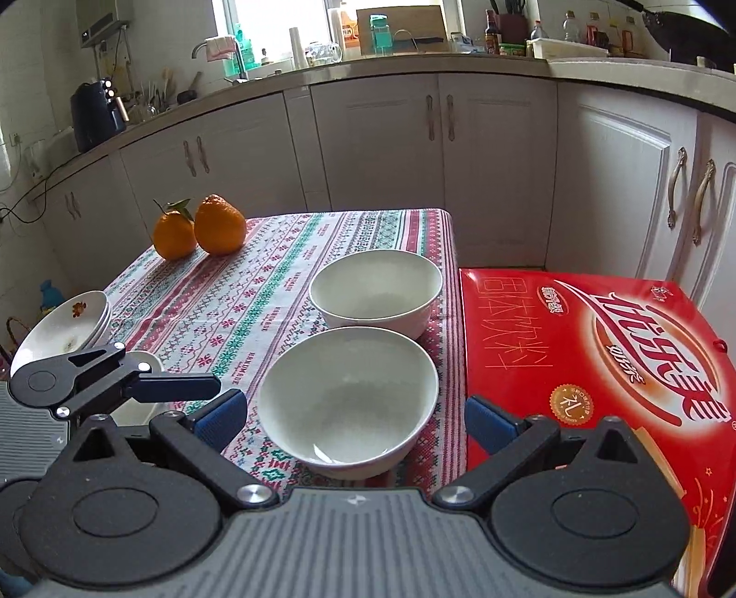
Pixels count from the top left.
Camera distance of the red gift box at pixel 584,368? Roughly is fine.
25 centimetres
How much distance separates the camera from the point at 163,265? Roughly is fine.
52 centimetres
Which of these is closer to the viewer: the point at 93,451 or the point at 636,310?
the point at 93,451
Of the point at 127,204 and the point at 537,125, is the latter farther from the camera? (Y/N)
N
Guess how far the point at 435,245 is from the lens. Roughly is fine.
43 centimetres
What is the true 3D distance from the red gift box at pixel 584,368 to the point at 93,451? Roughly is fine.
33 centimetres
